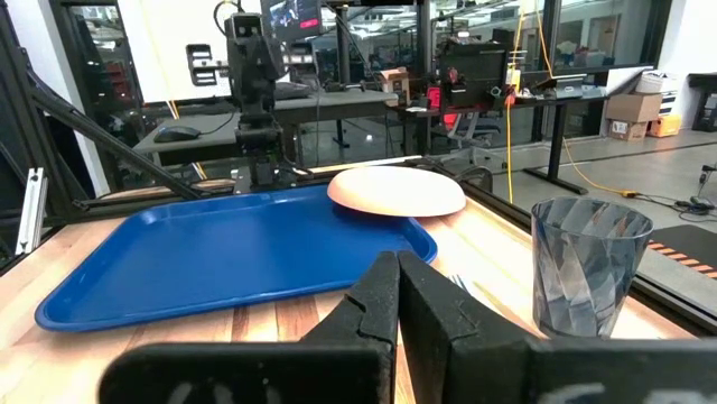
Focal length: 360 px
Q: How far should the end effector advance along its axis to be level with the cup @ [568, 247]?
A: 16.5 centimeters.
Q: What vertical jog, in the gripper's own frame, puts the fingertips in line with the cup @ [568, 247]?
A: Down 8.1 centimeters.
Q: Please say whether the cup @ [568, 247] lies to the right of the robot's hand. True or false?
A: True.
